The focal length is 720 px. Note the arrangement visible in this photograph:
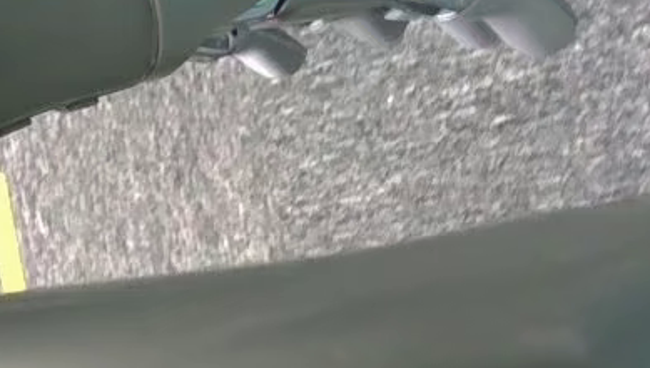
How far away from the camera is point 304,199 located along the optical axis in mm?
594

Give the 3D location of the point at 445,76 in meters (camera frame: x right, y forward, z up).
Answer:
(0.089, 0.529, 0.079)

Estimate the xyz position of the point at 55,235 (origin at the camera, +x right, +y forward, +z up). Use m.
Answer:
(-0.265, 0.732, -0.051)

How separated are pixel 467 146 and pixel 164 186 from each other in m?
0.285

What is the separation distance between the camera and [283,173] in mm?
602

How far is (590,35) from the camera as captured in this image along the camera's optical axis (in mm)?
478

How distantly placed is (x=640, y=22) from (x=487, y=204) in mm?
161

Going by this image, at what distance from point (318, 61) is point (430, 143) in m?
0.115

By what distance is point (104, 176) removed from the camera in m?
0.695

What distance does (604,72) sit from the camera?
1.560 feet

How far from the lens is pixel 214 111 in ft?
2.067

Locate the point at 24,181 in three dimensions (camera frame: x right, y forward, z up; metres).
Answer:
(-0.302, 0.747, 0.002)

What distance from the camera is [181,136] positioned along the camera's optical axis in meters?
0.649

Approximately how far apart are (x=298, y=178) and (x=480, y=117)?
160 millimetres

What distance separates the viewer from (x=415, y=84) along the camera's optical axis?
541 mm

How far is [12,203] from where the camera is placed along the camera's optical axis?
2.486ft
